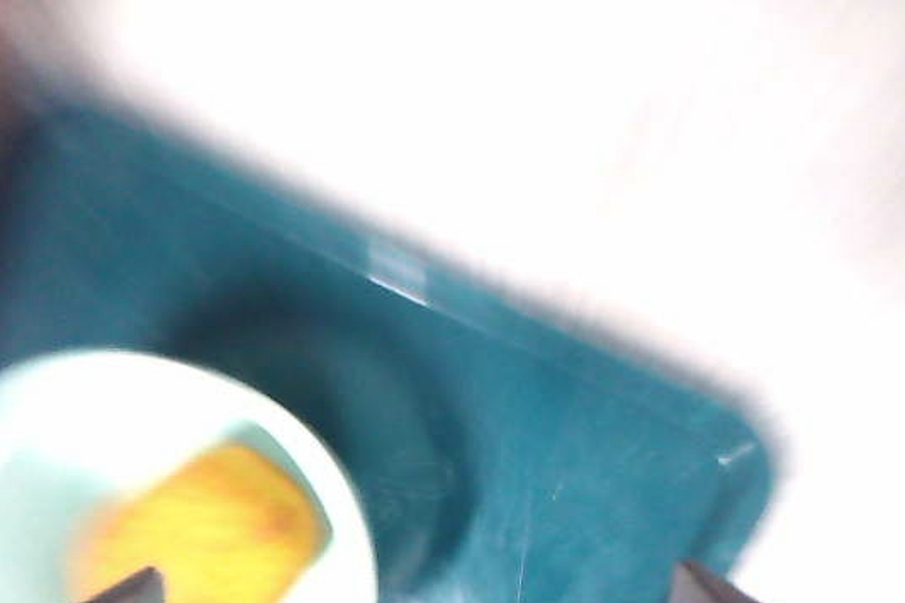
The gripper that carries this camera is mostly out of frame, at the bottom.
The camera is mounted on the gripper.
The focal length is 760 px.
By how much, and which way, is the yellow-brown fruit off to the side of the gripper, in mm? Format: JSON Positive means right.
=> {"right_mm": -59}
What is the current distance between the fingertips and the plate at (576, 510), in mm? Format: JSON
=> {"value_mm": 123}
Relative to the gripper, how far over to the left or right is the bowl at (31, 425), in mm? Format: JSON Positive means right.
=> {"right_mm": -108}
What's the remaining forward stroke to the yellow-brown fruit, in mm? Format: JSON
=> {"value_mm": 75}
